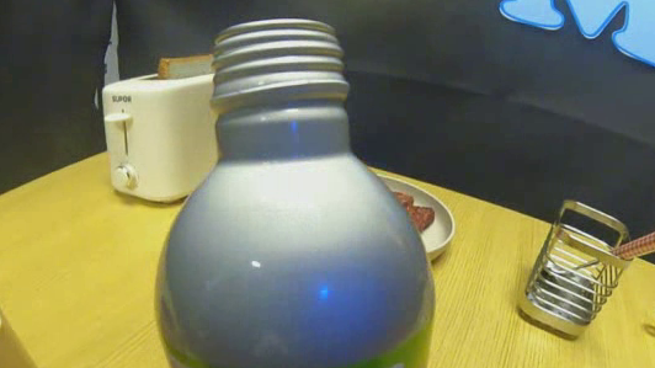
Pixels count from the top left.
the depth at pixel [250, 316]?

6.4 cm

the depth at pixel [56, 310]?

27.8 cm

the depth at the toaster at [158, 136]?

44.0 cm

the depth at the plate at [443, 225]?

40.7 cm

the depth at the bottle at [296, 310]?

6.4 cm

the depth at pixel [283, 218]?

7.1 cm

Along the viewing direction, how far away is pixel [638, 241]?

22.2 cm

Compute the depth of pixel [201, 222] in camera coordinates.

7.4 cm

